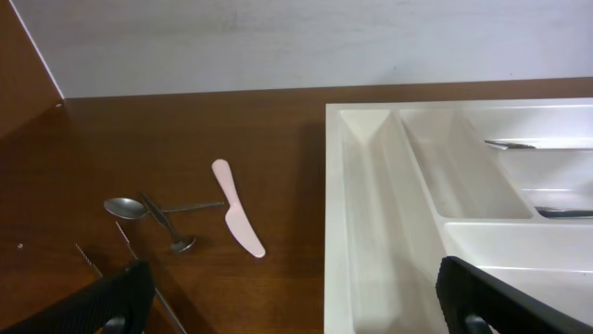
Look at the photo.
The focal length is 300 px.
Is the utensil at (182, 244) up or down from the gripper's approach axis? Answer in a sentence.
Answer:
In the gripper's own frame, the vertical direction toward the utensil at (182, 244) is down.
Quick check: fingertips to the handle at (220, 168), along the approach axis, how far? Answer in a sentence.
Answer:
Depth-wise, along the approach, the handle at (220, 168) lies in front of the fingers by 0.290 m.
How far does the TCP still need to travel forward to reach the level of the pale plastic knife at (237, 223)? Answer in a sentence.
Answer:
For the fingertips to be even with the pale plastic knife at (237, 223), the arm must advance 0.192 m.
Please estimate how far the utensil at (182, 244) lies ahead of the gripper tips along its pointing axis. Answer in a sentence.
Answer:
Along the tool axis, the utensil at (182, 244) sits beyond the tool tip by 0.166 m.
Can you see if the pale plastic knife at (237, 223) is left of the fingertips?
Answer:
Yes
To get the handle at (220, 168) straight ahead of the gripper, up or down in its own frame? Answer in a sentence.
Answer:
In the gripper's own frame, pointing straight at the handle at (220, 168) requires the gripper to move down.
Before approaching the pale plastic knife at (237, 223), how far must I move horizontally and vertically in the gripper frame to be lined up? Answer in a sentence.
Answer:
To center the pale plastic knife at (237, 223) on the tool axis, the gripper moves 0.065 m left and 0.123 m down.
